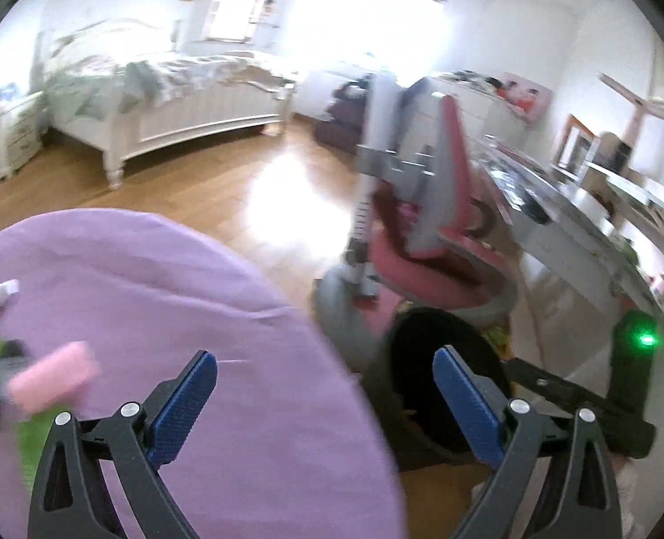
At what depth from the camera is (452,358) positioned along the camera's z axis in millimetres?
97

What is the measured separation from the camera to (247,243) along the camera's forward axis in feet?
3.88

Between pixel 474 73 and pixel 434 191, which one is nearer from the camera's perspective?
pixel 434 191

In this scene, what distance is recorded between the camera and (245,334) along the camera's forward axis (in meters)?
0.20

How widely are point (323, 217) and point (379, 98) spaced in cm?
96.5

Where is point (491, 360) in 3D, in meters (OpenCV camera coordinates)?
(0.309, 0.173, 0.446)

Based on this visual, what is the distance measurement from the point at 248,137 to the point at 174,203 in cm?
136.3

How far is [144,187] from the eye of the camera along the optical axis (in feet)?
4.10

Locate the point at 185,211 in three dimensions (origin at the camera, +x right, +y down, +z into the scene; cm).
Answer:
(-73.0, -29.6, 121.6)

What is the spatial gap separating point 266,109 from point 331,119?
74.7 centimetres

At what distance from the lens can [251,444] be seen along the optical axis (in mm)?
142

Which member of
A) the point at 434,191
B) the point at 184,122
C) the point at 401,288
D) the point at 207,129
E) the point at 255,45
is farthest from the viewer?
the point at 255,45

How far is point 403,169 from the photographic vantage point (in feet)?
1.98

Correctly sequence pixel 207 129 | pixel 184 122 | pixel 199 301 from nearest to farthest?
pixel 199 301 → pixel 184 122 → pixel 207 129

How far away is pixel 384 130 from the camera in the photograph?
0.67m

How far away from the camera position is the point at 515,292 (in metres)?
0.47

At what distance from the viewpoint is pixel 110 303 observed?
0.17m

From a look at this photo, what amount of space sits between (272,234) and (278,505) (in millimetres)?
1244

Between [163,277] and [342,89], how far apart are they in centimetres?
290.3

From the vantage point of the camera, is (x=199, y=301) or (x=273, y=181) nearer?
(x=199, y=301)

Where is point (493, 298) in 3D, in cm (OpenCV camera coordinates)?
(37.9, 6.5, 56.3)

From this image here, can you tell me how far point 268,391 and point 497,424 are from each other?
0.493ft
